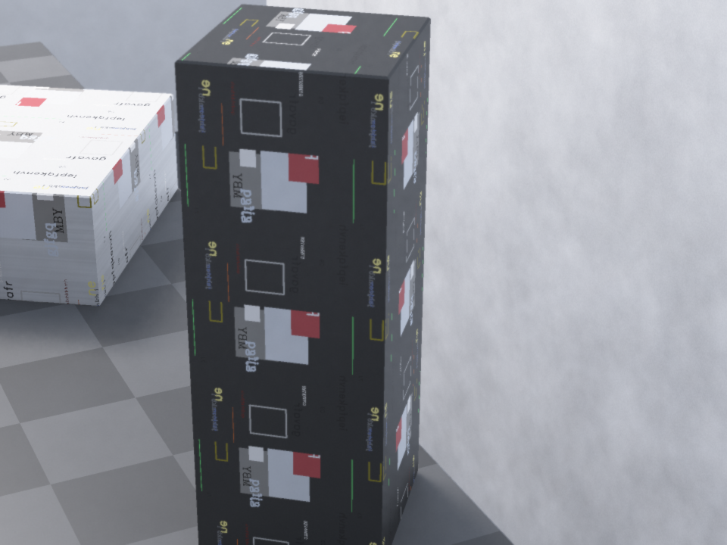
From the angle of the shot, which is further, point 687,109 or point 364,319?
point 687,109

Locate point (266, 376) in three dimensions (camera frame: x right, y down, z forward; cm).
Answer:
(-3.5, 3.8, 52.7)

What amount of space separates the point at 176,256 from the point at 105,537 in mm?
262

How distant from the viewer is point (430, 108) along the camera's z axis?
3.334ft

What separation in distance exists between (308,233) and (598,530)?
47.7cm

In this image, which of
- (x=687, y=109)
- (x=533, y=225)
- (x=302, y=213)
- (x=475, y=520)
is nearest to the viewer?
(x=302, y=213)

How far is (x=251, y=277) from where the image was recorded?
0.511 meters

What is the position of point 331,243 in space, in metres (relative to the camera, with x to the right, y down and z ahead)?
(-0.011, -0.010, 0.499)

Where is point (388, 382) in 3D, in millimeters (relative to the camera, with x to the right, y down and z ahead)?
(9, 40, 526)

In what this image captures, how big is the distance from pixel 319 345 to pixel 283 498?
6.9cm

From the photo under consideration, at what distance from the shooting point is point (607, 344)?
86.2 centimetres

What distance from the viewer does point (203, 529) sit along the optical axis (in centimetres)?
56.3

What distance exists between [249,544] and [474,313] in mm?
472

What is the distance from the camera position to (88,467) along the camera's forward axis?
24.39 inches

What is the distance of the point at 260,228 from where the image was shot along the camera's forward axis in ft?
1.648

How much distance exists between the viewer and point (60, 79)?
109.2cm

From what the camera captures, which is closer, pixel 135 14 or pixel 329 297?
pixel 329 297

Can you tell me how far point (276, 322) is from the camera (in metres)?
0.517

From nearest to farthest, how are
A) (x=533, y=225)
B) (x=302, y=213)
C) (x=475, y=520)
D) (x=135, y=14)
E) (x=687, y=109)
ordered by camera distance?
(x=302, y=213), (x=475, y=520), (x=687, y=109), (x=533, y=225), (x=135, y=14)

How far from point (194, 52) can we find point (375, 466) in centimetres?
16.3

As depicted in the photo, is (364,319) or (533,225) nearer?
(364,319)

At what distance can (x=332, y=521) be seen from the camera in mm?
548

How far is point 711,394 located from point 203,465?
13.17 inches
